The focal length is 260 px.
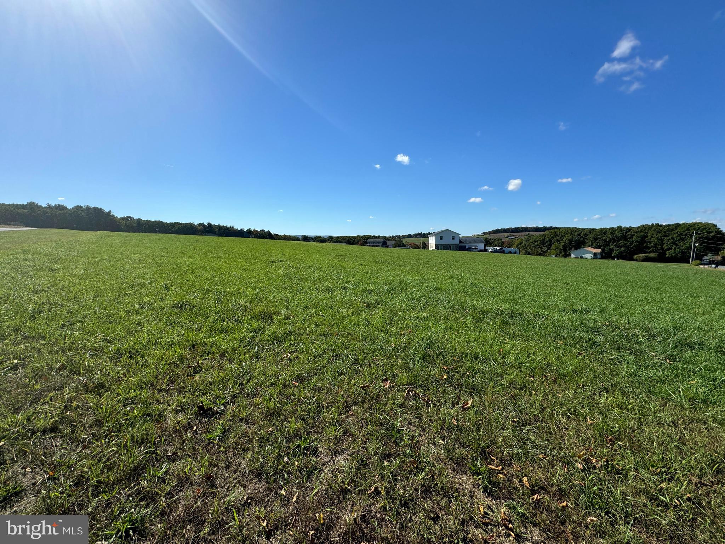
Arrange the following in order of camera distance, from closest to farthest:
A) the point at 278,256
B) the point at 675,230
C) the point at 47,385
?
the point at 47,385 → the point at 278,256 → the point at 675,230

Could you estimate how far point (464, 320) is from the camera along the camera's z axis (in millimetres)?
6402

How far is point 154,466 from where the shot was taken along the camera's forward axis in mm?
2252

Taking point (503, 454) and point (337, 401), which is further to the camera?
point (337, 401)

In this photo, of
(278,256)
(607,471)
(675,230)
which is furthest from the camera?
(675,230)

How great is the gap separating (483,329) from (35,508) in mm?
6508

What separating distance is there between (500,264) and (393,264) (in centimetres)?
1295

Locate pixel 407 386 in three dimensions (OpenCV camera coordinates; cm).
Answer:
(64, 161, 362)

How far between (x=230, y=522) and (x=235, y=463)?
19.8 inches

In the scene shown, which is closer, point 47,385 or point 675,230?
point 47,385

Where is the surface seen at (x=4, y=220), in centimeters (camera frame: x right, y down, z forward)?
(-7784, -1126, 5584)

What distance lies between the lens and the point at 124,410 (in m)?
2.83

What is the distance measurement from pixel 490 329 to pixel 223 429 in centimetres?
541

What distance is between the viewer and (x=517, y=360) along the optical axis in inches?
174

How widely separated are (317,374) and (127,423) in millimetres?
2089

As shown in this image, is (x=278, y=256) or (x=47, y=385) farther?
(x=278, y=256)

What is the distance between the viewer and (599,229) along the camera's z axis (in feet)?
256

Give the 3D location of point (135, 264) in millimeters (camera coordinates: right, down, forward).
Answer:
(-10229, -327, 11602)

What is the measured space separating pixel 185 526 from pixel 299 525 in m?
0.81

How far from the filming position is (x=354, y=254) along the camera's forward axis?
96.5 feet

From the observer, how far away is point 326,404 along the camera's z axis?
3.17m

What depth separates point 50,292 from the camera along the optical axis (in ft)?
21.7

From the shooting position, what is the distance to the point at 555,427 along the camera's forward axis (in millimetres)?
2910
